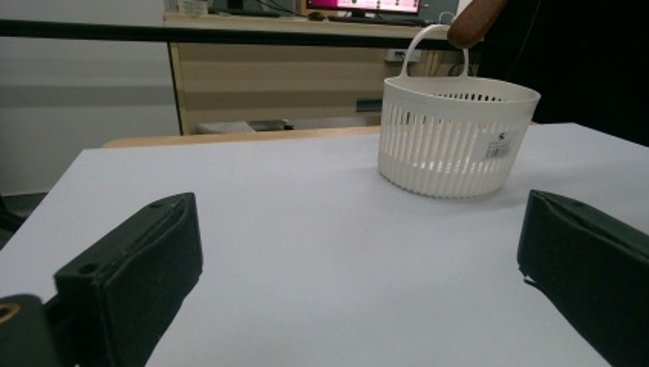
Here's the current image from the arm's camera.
range to the spot at (516, 269): 243 millimetres
farther item, the spot at (103, 337) vs the spot at (355, 266): the spot at (355, 266)
range to the spot at (43, 138): 1204 millimetres
lens-to-spot at (492, 72) distance: 1340 millimetres
estimated depth of the spot at (45, 178): 1267 millimetres
the spot at (545, 97) distance to camera: 1143 millimetres
